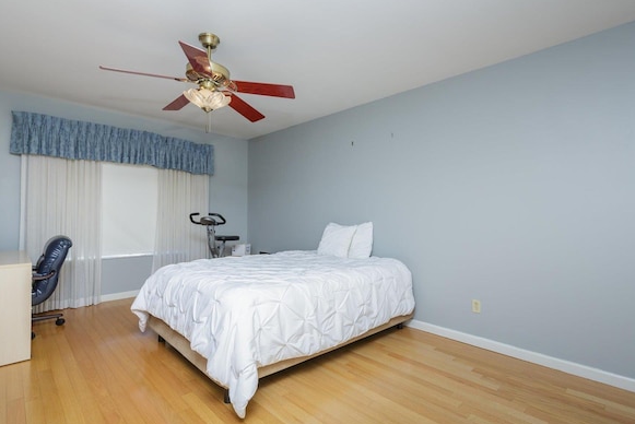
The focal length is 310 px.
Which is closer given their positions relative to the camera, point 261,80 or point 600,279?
point 600,279

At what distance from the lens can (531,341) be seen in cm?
250

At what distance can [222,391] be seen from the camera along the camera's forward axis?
206 cm

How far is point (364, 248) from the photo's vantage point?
3.47 m

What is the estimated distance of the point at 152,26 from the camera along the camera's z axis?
2.23 m

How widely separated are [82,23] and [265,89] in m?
1.34

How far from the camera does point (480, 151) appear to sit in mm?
2820

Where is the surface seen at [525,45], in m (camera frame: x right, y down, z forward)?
(1.65, -1.32, 2.42)

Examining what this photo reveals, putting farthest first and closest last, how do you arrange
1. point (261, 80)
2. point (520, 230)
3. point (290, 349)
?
point (261, 80)
point (520, 230)
point (290, 349)

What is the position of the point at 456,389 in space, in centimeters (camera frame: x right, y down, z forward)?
(93, 119, 208)

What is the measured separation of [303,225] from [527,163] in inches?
113

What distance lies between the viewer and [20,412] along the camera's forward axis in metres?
1.81

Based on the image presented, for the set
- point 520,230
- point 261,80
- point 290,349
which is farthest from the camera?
point 261,80

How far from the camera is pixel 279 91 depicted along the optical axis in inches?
88.6

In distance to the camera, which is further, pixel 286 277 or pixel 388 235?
pixel 388 235

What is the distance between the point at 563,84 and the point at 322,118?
2.70 meters

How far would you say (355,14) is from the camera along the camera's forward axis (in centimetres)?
208

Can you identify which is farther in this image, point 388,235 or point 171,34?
point 388,235

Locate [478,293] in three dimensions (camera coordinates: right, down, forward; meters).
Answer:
(1.47, 0.74, 2.82)

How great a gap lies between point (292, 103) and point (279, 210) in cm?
182

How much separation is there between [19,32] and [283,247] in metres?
3.61

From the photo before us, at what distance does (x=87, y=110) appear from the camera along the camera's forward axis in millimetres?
3966

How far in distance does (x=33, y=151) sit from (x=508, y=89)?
16.3 feet
